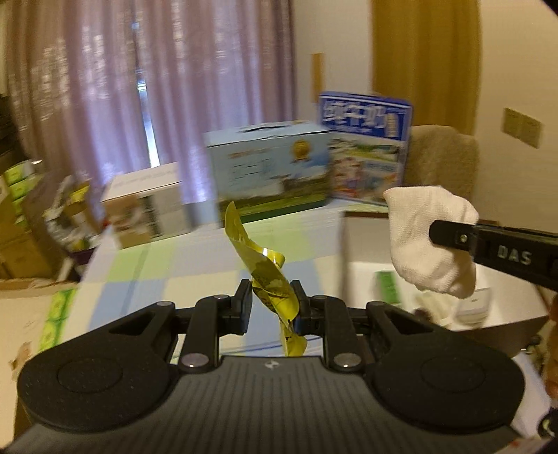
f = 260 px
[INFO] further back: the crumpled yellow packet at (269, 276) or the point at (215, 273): point at (215, 273)
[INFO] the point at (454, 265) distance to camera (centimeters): 17.3
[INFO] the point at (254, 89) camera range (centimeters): 131.7
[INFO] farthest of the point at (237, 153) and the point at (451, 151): point at (451, 151)
